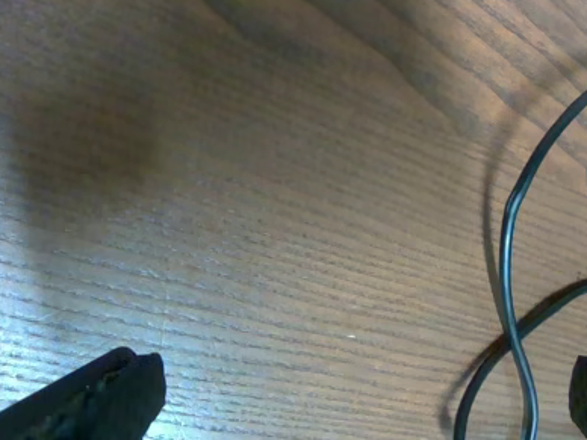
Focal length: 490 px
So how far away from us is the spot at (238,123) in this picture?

154 mm

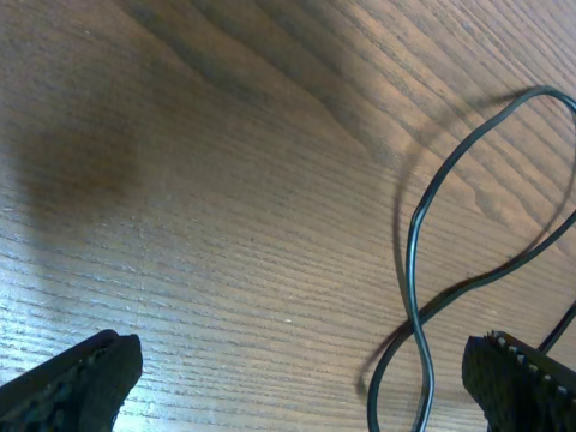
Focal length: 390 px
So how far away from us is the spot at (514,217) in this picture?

239 mm

